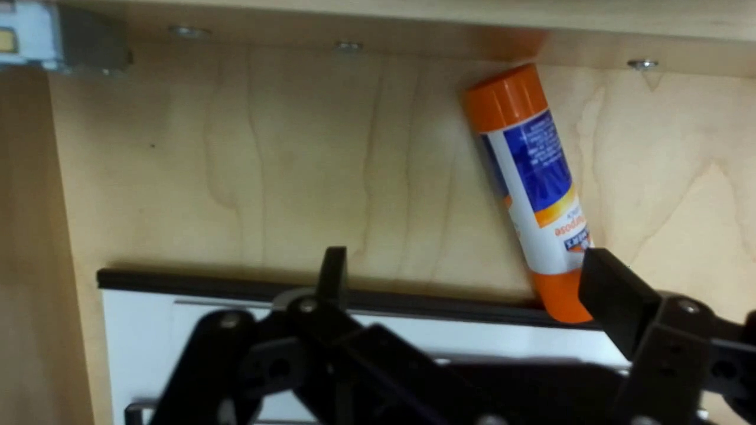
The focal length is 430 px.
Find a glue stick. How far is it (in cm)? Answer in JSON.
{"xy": [534, 176], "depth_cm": 16.1}
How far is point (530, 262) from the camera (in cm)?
18.0
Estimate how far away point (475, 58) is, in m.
0.162
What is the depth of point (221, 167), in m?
0.179
